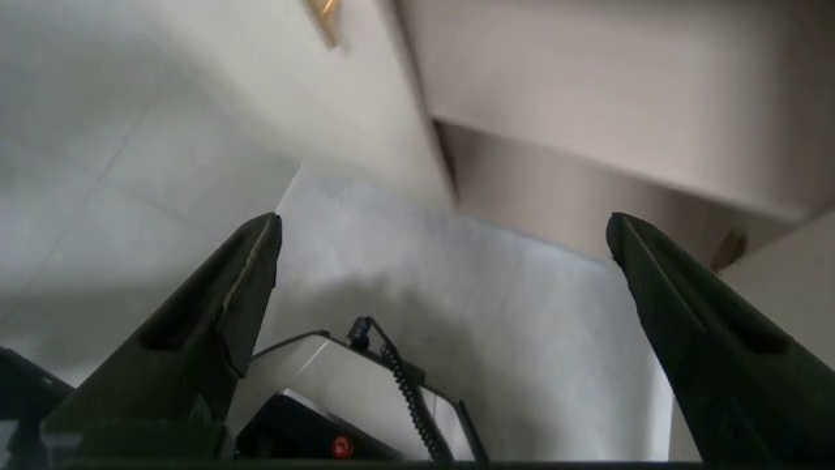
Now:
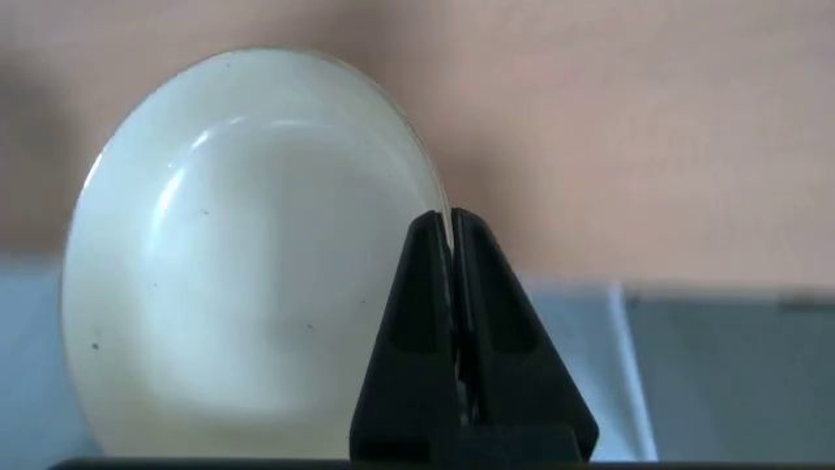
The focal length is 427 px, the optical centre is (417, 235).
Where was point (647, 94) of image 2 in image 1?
out of view
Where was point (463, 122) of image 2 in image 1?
out of view
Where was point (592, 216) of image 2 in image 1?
out of view
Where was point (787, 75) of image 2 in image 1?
out of view
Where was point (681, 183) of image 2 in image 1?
out of view
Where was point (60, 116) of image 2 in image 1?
out of view
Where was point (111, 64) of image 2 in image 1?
out of view
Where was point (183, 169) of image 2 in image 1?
out of view
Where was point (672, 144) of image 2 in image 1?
out of view
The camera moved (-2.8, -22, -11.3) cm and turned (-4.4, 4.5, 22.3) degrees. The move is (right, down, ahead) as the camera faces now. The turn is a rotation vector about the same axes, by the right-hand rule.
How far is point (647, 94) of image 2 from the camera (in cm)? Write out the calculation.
Same point in image 1: out of view, so can't triangulate
Depth: about 22.2 cm
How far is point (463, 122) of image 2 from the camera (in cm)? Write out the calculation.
Same point in image 1: out of view, so can't triangulate
Depth: about 24.2 cm
